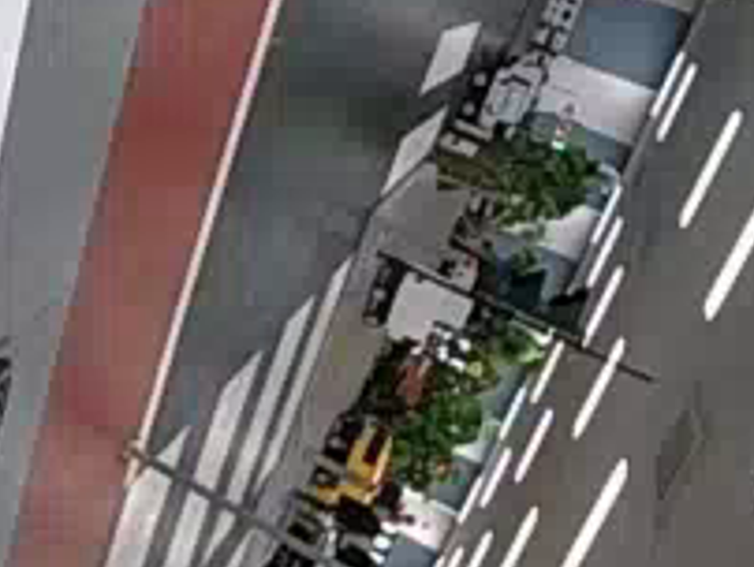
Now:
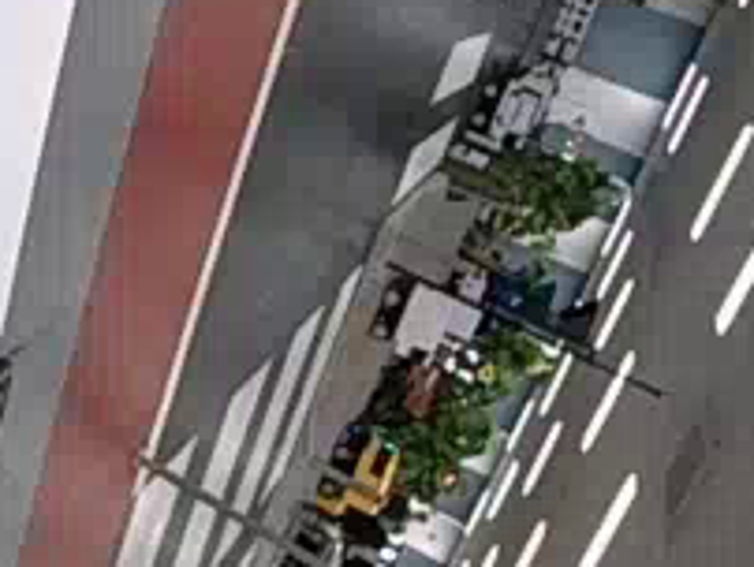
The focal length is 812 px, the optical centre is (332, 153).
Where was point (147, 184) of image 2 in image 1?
[133, 176]
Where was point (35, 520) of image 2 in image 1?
[25, 514]
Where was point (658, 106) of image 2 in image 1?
[647, 94]
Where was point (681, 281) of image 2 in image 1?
[670, 267]
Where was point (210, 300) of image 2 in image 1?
[200, 291]
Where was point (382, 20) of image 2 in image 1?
[369, 9]
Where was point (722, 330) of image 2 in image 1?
[710, 315]
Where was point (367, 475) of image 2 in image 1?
[360, 464]
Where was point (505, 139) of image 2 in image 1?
[495, 128]
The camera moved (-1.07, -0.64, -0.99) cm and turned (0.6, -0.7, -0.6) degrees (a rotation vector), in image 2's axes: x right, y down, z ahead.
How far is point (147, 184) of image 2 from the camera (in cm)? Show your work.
In image 1: (133, 176)
Lens distortion: small
With the camera's turn undone = (133, 176) rotated by (-0.6, 0.7, 0.6) degrees = (143, 182)
Disparity in x = 143 - 147 = -4 px, too small to triangulate
Depth ≈ 255.7 cm
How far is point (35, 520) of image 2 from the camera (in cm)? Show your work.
In image 1: (25, 514)
Lens distortion: small
With the camera's turn undone = (25, 514) rotated by (-0.6, 0.7, 0.6) degrees = (31, 519)
Disparity in x = 31 - 35 = -4 px, too small to triangulate
Depth ≈ 277.1 cm
